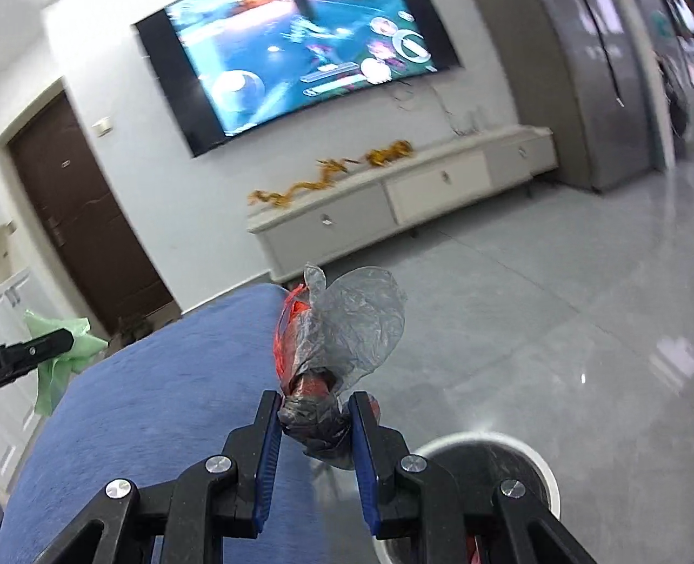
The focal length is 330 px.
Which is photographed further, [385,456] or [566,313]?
[566,313]

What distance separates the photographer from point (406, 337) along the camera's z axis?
1.09 meters

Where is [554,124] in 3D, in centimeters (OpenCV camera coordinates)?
(127.1, -98.3, 155.9)

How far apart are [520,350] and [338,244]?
3.106ft

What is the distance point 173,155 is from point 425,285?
53.43 inches

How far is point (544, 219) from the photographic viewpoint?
1479mm

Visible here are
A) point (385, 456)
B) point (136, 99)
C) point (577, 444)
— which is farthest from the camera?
point (136, 99)

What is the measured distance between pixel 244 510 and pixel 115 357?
710mm

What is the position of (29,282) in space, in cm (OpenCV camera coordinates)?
(-229.4, -8.6, 160.1)

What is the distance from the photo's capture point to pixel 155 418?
0.35 m

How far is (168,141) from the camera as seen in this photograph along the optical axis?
55.05 inches

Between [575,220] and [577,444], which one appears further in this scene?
[575,220]

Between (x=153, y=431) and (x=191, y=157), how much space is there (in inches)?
58.91

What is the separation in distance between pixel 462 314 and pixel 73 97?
85.76 inches

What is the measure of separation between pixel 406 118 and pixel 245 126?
866 mm

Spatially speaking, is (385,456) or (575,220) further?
(575,220)

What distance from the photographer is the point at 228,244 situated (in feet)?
5.55

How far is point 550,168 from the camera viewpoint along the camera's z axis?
1.70 metres

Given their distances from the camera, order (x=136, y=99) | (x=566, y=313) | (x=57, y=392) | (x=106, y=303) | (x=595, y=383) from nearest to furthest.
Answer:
(x=57, y=392)
(x=595, y=383)
(x=566, y=313)
(x=136, y=99)
(x=106, y=303)

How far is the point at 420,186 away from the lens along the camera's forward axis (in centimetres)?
155.1

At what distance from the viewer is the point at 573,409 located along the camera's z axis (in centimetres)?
62.0

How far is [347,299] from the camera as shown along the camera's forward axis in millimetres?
136

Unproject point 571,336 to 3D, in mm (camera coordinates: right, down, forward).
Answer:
(670, 137, 815)
